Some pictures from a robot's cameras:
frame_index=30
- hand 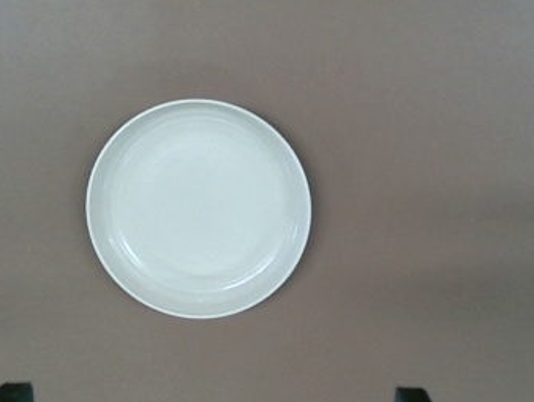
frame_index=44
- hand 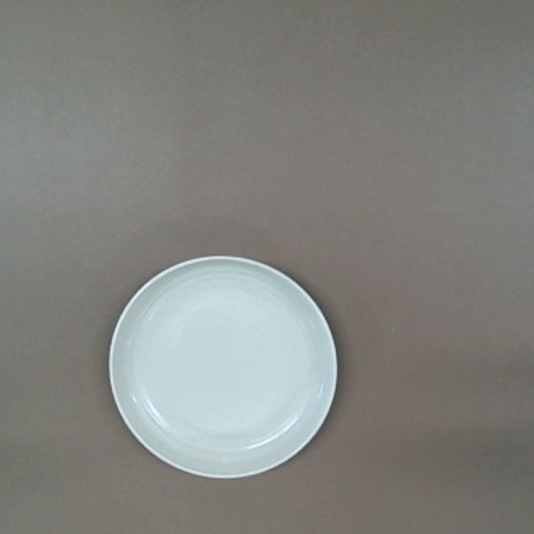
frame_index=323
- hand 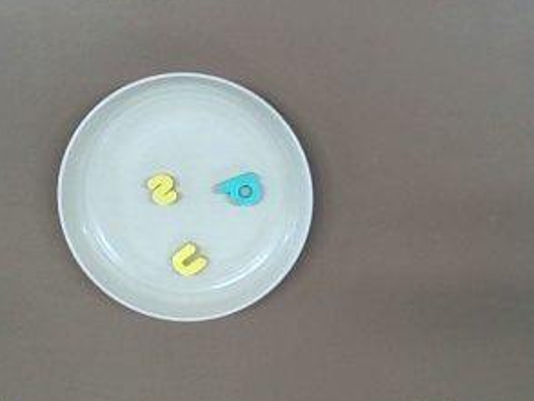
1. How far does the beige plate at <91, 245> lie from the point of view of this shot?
56.4 cm
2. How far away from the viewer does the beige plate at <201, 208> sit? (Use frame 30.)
55.8 cm
